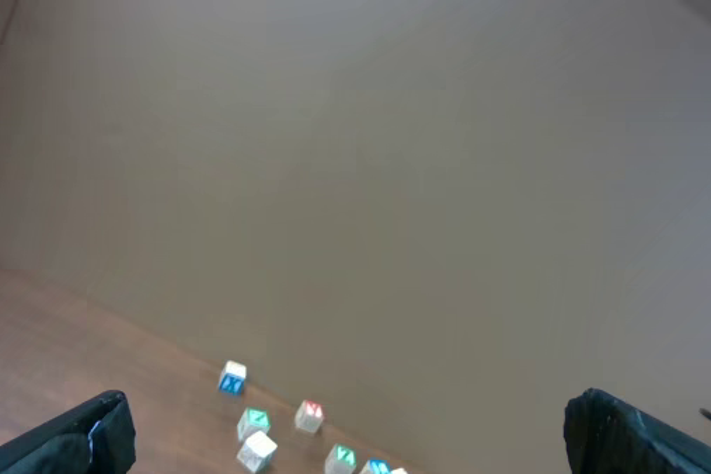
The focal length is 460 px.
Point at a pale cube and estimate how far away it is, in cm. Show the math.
Position in the image: (258, 449)
Edges: (245, 440), (269, 464)
Apparent span = √((269 - 245)² + (464 - 440)²) = 34 px
Actual span ≈ 3.9 cm
Distance = focal length · actual span / apparent span = 460 · 3.9 / 34 = 52.8 cm
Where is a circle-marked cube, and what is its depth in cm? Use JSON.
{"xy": [342, 456], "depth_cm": 59.4}
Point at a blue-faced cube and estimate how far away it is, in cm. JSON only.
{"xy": [233, 376], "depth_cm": 64.1}
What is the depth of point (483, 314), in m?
0.664
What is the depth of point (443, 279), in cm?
65.4
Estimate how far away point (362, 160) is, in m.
0.619
